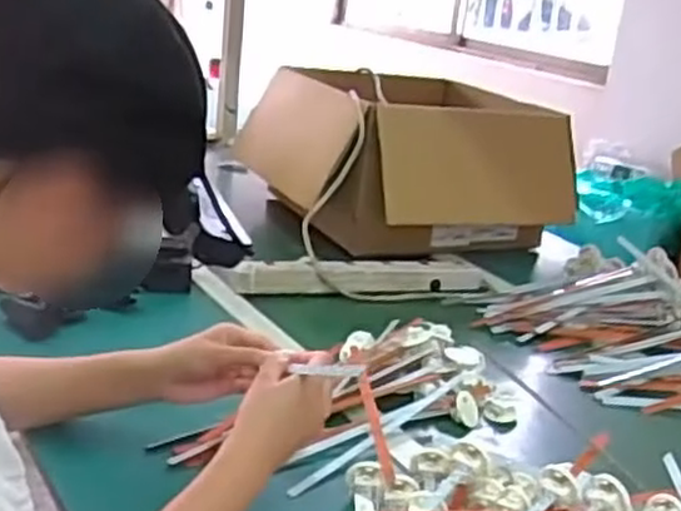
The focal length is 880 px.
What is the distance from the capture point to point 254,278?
1.202 m

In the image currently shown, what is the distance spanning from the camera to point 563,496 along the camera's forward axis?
2.269 feet

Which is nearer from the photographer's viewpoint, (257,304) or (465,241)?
(257,304)

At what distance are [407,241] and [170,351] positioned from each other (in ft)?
2.123

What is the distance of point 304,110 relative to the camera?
136.0cm

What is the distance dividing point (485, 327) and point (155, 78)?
0.724 metres

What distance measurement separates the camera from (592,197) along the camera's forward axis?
249.6 cm

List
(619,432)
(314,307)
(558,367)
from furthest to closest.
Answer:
1. (314,307)
2. (558,367)
3. (619,432)

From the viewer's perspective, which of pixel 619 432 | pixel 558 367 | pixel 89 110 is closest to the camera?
pixel 89 110

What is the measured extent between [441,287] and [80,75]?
81.0 centimetres

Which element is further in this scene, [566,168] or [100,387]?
[566,168]

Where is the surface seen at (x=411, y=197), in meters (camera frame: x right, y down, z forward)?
(0.109, -0.090, 1.359)

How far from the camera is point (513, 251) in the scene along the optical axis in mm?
1530

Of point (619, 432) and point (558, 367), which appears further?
point (558, 367)

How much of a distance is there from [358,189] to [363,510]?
28.20 inches

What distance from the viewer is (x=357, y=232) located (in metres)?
1.369

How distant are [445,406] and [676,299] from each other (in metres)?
0.433

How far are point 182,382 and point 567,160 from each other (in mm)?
853

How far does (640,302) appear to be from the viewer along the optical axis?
3.999 ft

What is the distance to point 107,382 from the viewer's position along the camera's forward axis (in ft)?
2.643

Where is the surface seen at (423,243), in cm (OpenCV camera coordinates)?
(13.4, -1.9, 141.2)

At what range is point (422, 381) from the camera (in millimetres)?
964

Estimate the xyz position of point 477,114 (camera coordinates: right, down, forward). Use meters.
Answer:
(0.214, -0.220, 1.371)
